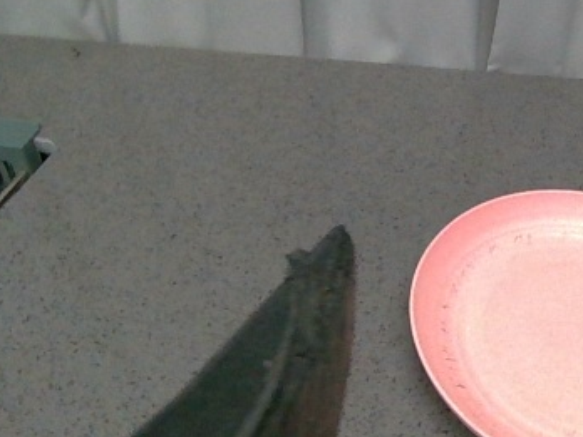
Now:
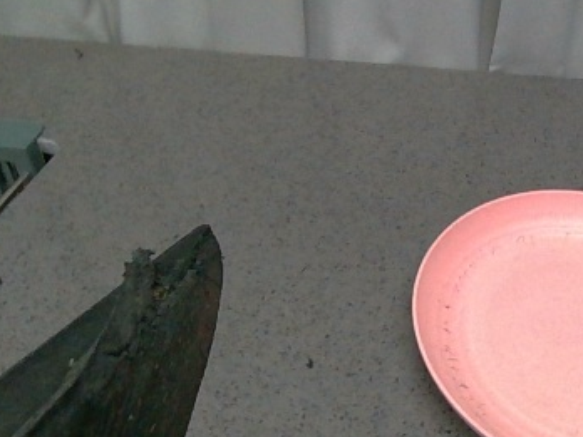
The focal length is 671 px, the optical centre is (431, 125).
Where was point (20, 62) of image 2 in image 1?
[17, 61]
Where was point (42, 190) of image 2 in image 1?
[39, 189]
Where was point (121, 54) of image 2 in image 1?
[118, 53]
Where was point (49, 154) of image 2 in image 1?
[46, 154]
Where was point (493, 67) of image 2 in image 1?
[491, 67]
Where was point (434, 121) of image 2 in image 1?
[432, 120]
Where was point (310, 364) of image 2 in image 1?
hidden
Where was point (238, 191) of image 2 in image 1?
[236, 191]
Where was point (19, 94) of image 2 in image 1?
[16, 93]
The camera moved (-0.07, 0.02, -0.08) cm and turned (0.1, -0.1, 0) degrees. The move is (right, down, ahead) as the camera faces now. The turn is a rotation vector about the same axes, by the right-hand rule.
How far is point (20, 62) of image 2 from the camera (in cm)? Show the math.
In image 1: (17, 61)
Lens distortion: small
With the camera's turn undone = (17, 61) rotated by (-0.1, 0.1, 0) degrees = (19, 62)
Parallax in x = 19 − 20 = -1 px, too small to triangulate
Estimated depth ≈ 69.1 cm
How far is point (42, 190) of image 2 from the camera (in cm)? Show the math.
In image 1: (39, 189)
Lens distortion: small
With the camera's turn undone = (39, 189) rotated by (-0.1, 0.1, 0) degrees = (41, 190)
Parallax in x = 41 − 42 = -1 px, too small to triangulate
Estimated depth ≈ 53.1 cm
